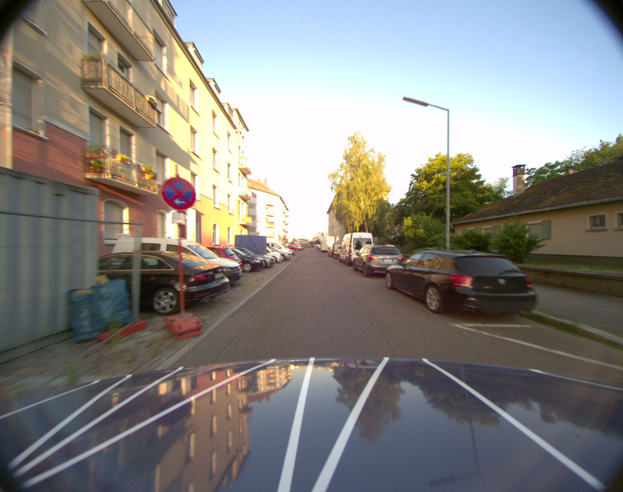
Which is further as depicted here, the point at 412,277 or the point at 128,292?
the point at 412,277

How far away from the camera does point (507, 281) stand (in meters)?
4.06

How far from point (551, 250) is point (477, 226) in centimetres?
629

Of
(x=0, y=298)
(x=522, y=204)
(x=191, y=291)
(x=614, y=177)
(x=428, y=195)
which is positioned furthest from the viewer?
(x=428, y=195)

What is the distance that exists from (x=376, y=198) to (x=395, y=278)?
29.3 meters

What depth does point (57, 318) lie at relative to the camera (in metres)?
3.48

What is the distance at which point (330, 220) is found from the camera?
76787 mm

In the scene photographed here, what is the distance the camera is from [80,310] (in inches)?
141

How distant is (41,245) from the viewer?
10.7 ft

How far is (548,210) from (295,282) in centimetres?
1568

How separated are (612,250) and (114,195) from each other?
23.9 metres

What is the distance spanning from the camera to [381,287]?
27.5 ft

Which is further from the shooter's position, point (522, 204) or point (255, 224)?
point (255, 224)

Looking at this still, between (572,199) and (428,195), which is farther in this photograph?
(428,195)

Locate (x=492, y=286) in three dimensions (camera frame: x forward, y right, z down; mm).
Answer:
(3946, 3249, 682)

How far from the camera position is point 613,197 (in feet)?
34.4

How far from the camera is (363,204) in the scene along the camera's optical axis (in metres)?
31.2

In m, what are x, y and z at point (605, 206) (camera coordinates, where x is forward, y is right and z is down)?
(11.04, 14.75, -2.12)

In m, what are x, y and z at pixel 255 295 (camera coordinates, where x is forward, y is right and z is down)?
(7.65, -1.99, 1.65)

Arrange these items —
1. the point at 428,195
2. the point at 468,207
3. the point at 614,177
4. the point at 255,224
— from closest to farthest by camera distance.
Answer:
the point at 614,177 → the point at 468,207 → the point at 428,195 → the point at 255,224

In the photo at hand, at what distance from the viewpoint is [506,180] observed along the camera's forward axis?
41788 mm

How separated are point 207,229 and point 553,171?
117 ft

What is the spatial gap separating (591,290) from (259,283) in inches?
416
